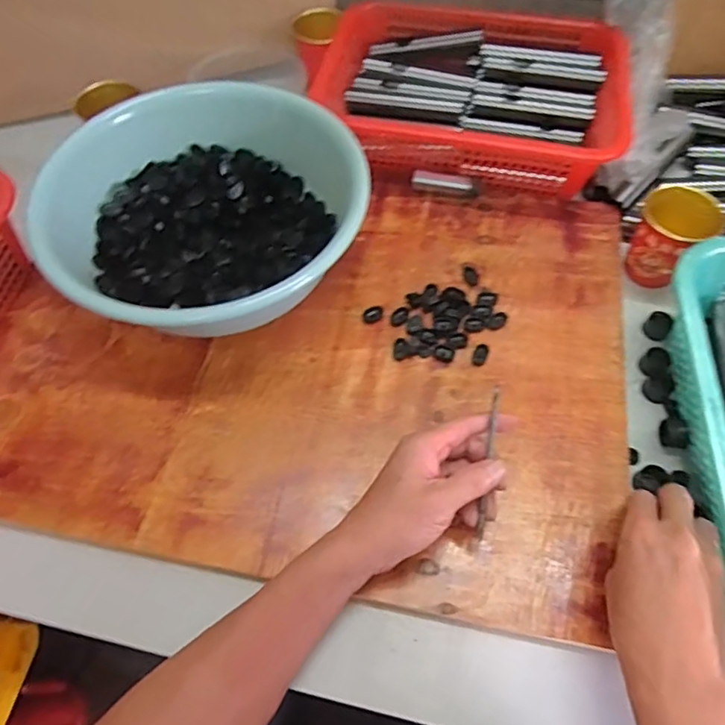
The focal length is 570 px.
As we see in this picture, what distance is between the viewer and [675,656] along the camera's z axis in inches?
13.30

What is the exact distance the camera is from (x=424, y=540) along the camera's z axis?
0.400 meters

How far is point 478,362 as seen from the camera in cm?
53.4

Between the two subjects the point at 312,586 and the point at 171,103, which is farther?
the point at 171,103

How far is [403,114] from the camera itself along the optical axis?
68.8cm

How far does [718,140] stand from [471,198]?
0.316 metres

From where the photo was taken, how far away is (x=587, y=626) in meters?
0.419

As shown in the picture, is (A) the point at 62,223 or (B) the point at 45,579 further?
(A) the point at 62,223

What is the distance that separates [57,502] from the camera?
474 millimetres

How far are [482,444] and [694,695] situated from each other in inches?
7.77

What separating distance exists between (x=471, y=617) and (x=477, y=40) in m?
0.643

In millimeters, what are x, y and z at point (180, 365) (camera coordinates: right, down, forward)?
(-171, 3, 537)

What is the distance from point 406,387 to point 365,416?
0.154 feet

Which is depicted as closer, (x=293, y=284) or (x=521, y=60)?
(x=293, y=284)

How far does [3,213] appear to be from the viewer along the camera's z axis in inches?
20.37

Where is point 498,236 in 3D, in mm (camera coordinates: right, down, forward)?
(147, -137, 615)

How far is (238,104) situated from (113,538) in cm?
43.1

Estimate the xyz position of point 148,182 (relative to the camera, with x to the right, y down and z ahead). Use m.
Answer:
(-0.229, -0.193, 0.609)

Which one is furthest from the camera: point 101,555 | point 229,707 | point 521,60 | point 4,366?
point 521,60

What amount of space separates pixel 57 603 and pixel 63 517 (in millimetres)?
72

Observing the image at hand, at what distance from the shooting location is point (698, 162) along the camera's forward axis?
658 mm

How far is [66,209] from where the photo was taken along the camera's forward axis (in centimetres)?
54.9

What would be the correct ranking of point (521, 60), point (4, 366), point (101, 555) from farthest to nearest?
1. point (521, 60)
2. point (4, 366)
3. point (101, 555)
